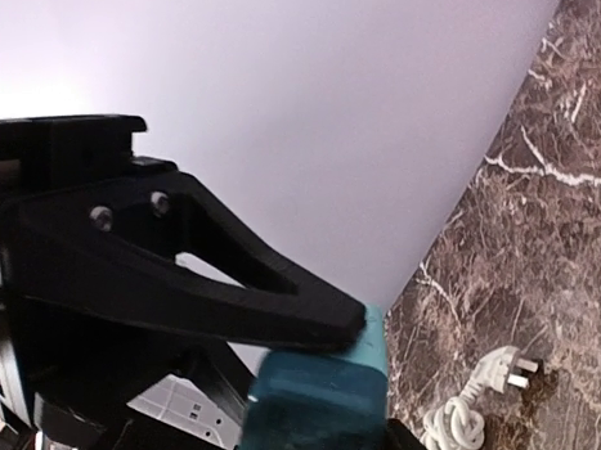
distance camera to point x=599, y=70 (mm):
327
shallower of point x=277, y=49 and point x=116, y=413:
point x=116, y=413
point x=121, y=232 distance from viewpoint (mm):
103
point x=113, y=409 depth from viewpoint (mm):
101
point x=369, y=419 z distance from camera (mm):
75
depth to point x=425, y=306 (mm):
509
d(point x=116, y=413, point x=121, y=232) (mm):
48
